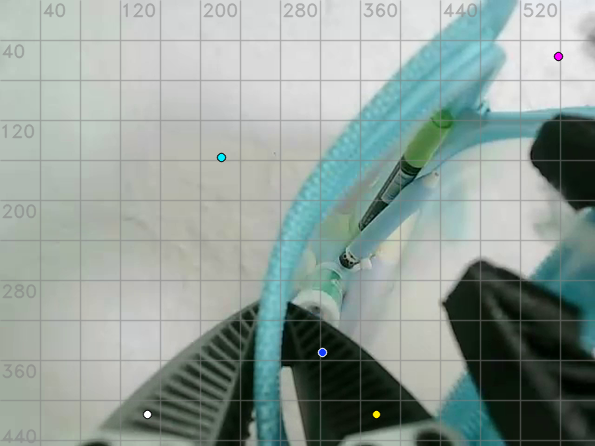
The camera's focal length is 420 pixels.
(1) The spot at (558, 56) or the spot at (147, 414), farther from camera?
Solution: I'd go with the spot at (558, 56).
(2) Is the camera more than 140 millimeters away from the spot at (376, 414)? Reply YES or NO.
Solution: NO
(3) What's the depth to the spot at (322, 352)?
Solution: It's 107 millimeters away.
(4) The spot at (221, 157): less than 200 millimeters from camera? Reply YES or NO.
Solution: NO
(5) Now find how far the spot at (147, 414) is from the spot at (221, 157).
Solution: About 236 millimeters apart.
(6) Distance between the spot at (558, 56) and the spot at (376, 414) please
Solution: Best guess: 308 millimeters.
